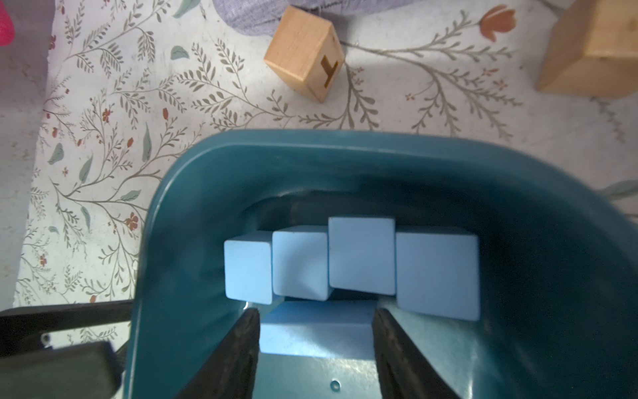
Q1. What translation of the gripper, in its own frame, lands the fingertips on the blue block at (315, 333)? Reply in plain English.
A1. 1 millimetre to the left, 13 millimetres down and 4 millimetres forward in the gripper frame.

